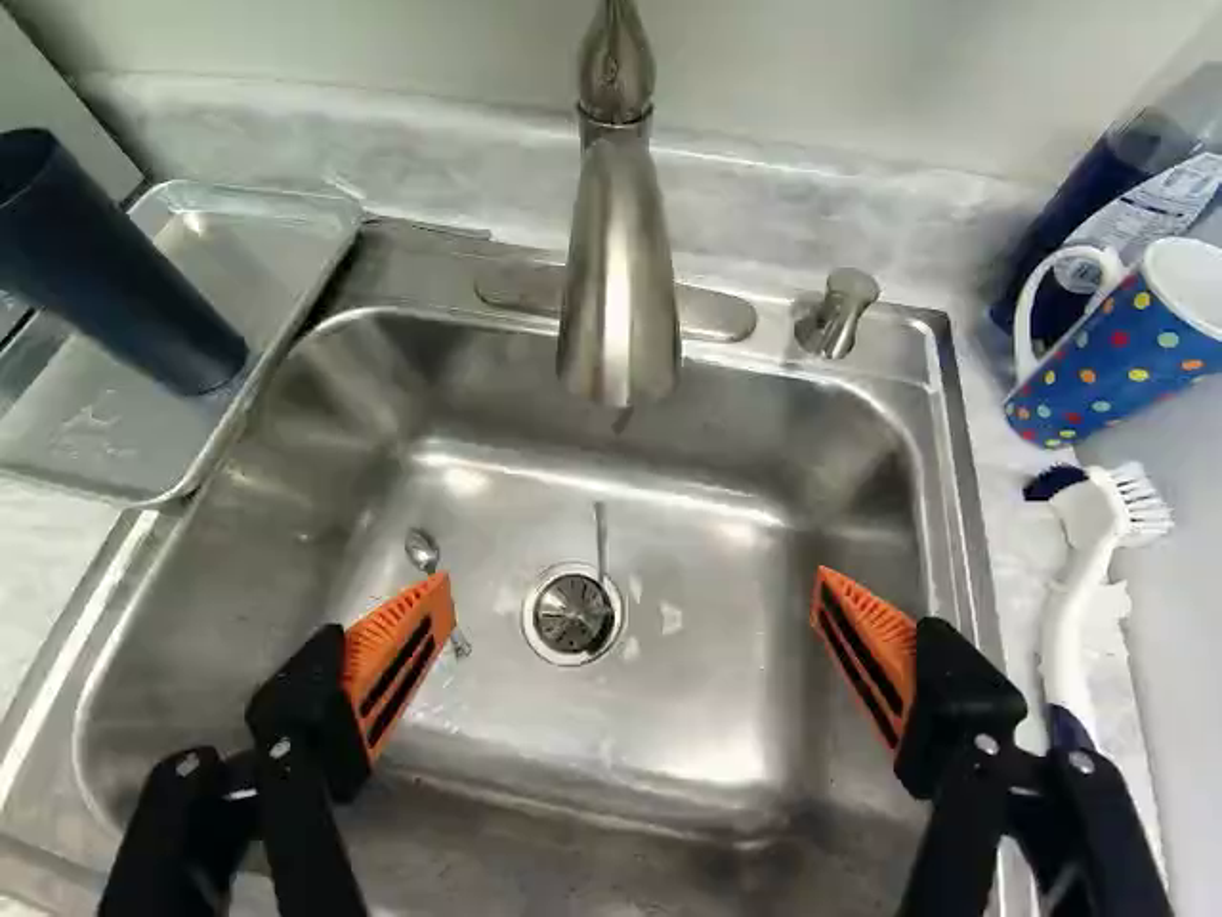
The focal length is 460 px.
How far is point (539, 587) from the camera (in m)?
0.531
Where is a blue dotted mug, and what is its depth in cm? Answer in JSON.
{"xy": [1148, 335], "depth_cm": 26.4}
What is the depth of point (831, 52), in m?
0.318
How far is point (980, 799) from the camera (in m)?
0.092
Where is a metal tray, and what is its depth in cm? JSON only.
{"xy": [270, 239], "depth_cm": 43.9}
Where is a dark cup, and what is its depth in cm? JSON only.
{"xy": [163, 329], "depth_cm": 31.2}
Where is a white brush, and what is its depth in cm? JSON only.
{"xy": [1114, 511], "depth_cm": 30.1}
